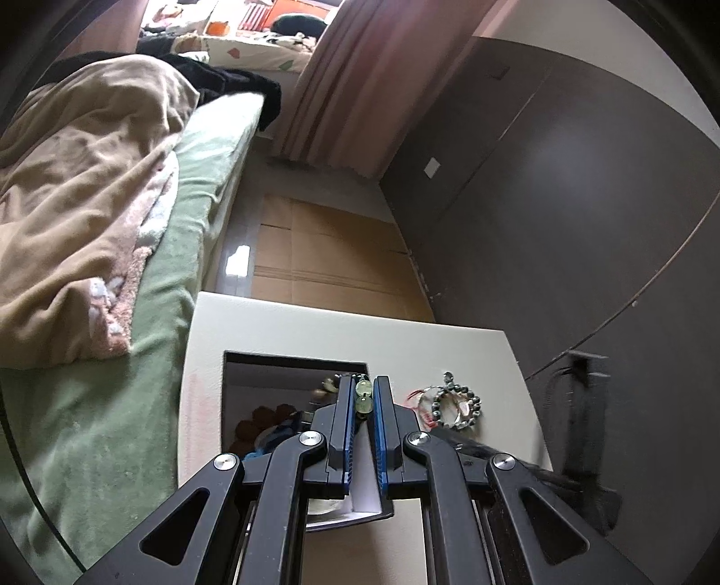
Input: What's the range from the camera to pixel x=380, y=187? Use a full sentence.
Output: The range from the camera to pixel x=380, y=187 is 62.0 inches.
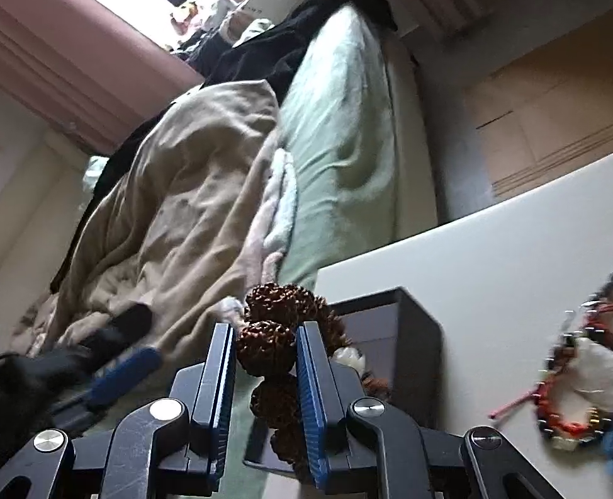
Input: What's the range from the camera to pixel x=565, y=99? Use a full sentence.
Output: The range from the camera to pixel x=565, y=99 is 30.6 inches.
